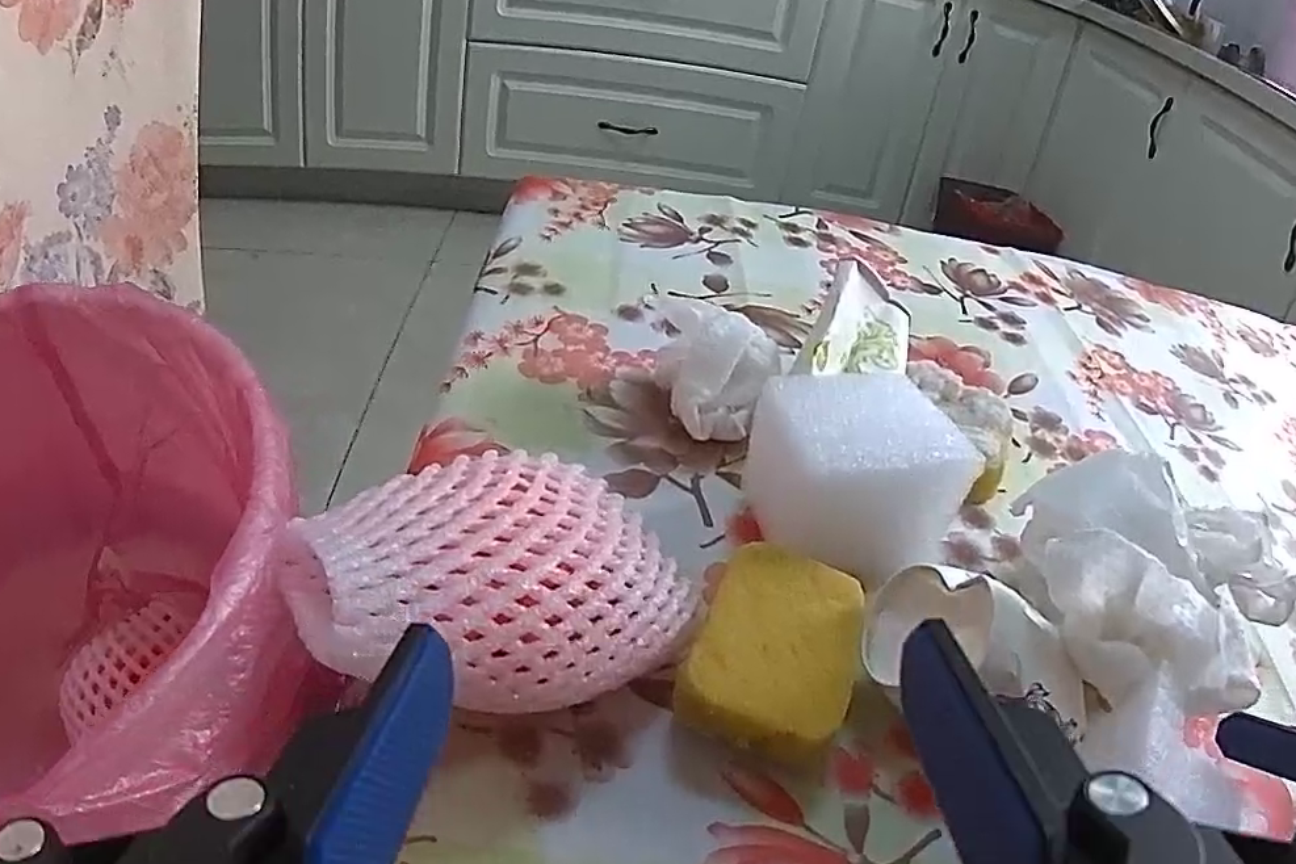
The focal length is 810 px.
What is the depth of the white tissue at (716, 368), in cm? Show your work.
Actual size ~ 5.5 cm
Edges: (702, 440), (728, 311)
Size in the image = sqrt((728 - 702)**2 + (440 - 311)**2) = 132 px
Distance from the camera = focal length * actual size / size in the image = 810 * 5.5 / 132 = 33.8 cm
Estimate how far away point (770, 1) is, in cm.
149.9
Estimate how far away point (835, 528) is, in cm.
27.1
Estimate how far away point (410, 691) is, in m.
0.101
